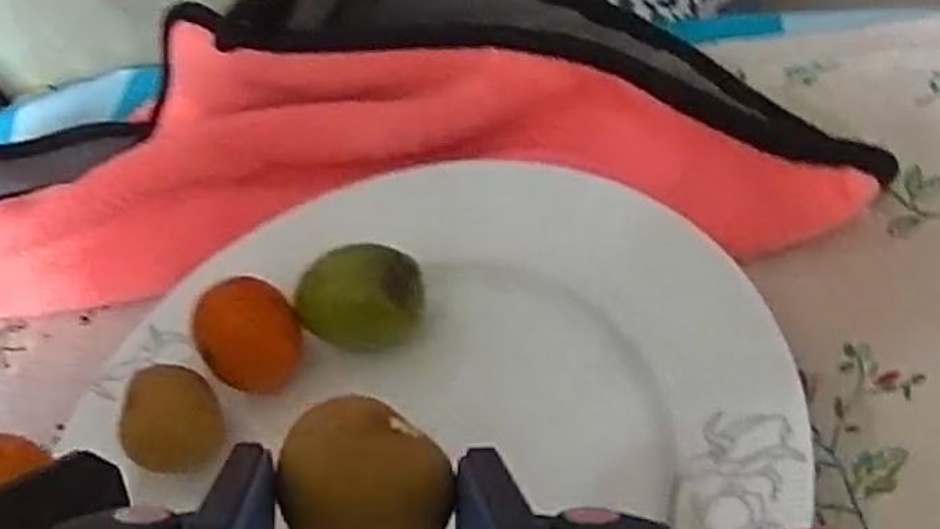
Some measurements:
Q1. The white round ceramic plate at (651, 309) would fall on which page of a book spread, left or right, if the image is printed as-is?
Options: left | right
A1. right

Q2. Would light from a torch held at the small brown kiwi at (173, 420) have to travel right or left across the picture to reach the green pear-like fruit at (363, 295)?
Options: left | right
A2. right

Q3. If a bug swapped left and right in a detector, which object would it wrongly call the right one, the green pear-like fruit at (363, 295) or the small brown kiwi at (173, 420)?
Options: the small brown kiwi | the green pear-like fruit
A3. the small brown kiwi

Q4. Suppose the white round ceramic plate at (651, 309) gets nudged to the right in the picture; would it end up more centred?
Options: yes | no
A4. no

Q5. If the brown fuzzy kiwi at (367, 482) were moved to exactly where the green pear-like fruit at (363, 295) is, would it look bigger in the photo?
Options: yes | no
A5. no

